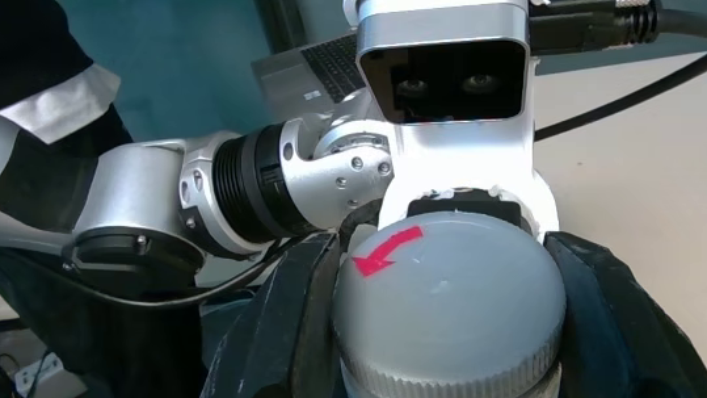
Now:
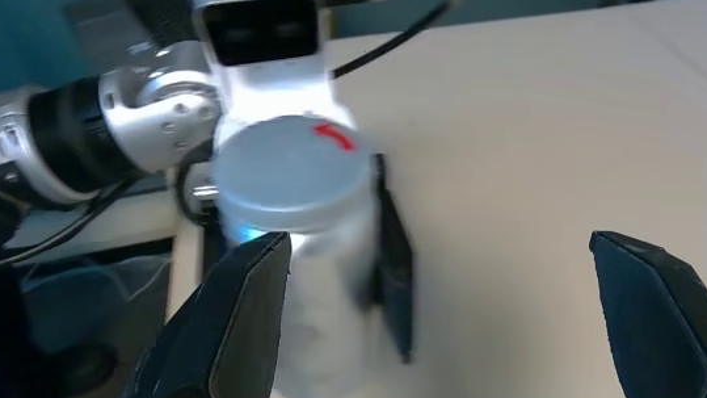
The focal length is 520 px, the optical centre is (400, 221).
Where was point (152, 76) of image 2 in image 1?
[334, 125]
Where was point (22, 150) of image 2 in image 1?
[204, 196]
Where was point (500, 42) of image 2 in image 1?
[693, 87]
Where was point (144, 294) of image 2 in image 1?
hidden
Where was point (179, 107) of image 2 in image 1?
[355, 160]
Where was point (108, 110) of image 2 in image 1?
[285, 161]
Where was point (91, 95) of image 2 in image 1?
[272, 142]
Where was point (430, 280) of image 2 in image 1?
hidden
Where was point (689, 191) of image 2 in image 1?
out of view
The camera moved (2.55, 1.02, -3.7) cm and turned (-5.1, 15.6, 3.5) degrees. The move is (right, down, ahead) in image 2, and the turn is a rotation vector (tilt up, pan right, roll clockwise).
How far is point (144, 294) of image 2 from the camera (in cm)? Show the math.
Same point in image 1: hidden, so can't triangulate
Estimated depth ≈ 124.2 cm
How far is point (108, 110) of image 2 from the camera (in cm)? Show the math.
Same point in image 1: (285, 161)
Lens distortion: small
With the camera's turn undone = (285, 161) rotated by (5.1, -15.6, -3.5) degrees = (114, 117)
Shift in y = 117 - 110 = 7 px, too small to triangulate
Estimated depth ≈ 24.9 cm
